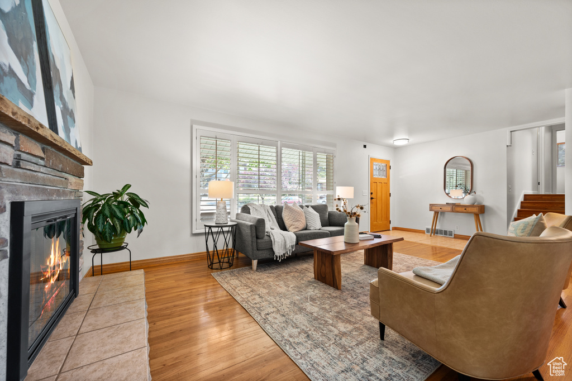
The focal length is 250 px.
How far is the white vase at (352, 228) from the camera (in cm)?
312.9
